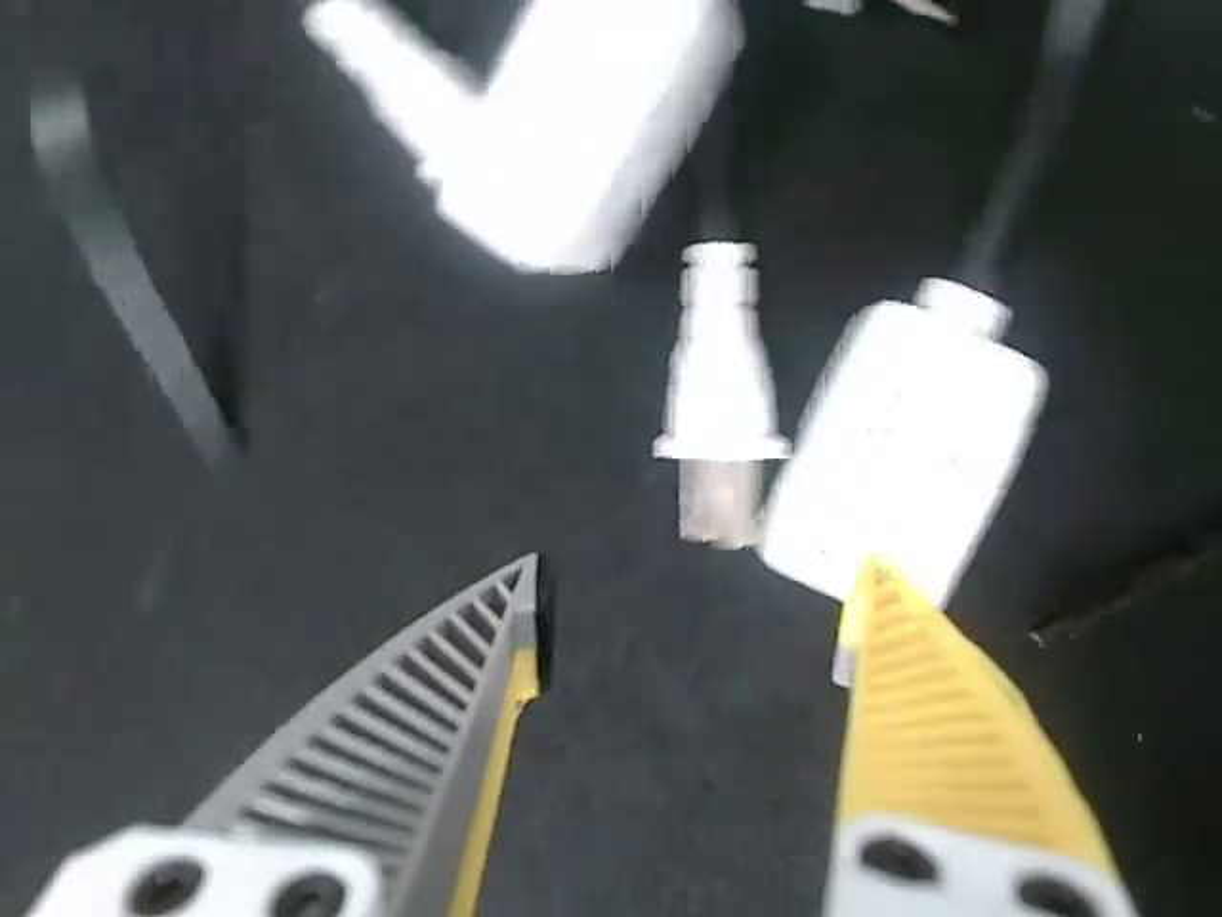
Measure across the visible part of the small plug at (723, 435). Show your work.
True size ≈ 5.4 cm
Edge pixels: (707, 542), (752, 247)
Size in pixels = sqrt((752 - 707)^2 + (542 - 247)^2) = 298 px
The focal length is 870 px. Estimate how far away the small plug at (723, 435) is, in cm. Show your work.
Depth = focal length * true size / size in pixels = 870 * 5.4 / 298 = 15.8 cm
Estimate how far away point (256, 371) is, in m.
0.18
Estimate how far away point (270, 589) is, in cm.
18.8
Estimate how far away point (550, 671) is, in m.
0.18
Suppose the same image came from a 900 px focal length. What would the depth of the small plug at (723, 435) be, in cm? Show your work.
Depth = focal length * true size / size in pixels = 900 * 5.4 / 298 = 16.3 cm
